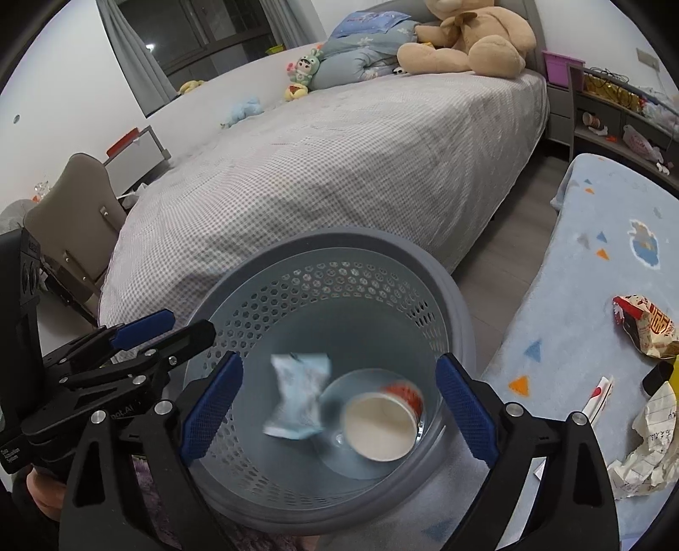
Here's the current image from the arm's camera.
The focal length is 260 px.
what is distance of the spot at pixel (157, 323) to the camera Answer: 6.6 in
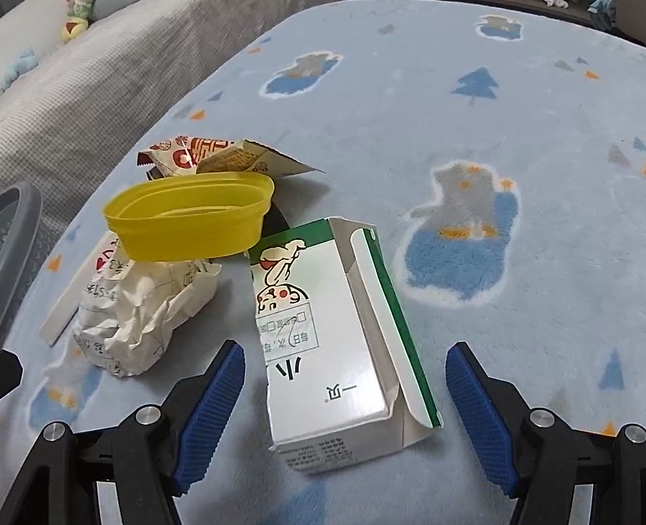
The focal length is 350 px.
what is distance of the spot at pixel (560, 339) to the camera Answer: 4.5 in
